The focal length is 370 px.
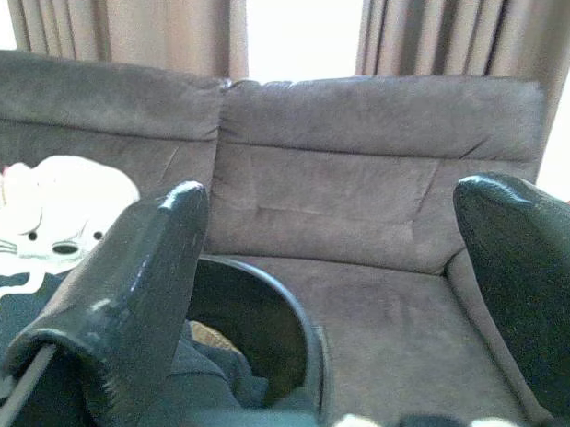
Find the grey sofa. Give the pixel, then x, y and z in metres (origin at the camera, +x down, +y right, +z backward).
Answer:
(355,178), at (-0.092, 0.183, -0.970)

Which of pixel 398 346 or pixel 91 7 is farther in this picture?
pixel 91 7

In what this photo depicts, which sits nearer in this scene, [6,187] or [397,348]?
[397,348]

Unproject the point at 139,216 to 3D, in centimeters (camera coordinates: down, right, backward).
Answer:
(0.1, -2.7, -7.1)

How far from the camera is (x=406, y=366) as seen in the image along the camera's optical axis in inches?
26.37

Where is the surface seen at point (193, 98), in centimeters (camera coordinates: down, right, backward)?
(-32.5, -25.8, -105.5)

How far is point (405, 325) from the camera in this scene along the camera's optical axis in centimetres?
76.6

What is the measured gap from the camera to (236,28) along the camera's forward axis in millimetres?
1202

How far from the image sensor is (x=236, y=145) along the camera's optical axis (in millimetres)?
1037

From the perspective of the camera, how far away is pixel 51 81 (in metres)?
1.070

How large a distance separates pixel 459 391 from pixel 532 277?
2.231 feet

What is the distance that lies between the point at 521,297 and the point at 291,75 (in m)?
1.290

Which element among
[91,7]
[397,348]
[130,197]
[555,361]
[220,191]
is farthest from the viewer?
[91,7]

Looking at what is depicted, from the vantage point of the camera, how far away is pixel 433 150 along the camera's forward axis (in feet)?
3.167

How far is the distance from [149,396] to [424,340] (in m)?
0.759

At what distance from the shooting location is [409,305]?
2.721ft

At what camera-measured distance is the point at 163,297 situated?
66mm

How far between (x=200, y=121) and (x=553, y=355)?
1.054m
